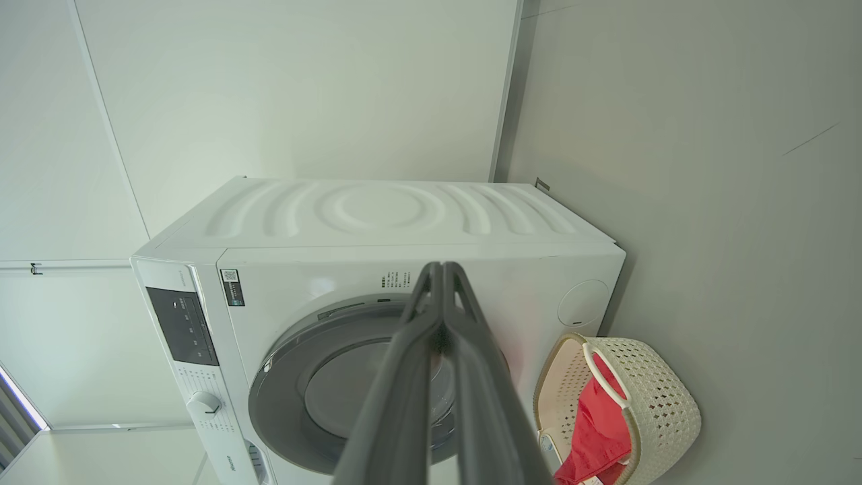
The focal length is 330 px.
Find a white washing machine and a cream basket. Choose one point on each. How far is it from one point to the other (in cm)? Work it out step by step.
White washing machine: at (279, 271), depth ≈ 51.6 cm
Cream basket: at (656, 403), depth ≈ 45.7 cm
Gap across the image ≈ 59.4 cm
Depth gap = 51.6 − 45.7 = 5.9 cm
Straight-line distance = √(gap across the image² + depth gap²) = √(59.4² + 5.9²) = 59.7 cm
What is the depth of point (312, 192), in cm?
77.4
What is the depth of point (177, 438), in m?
1.387
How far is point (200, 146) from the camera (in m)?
0.990
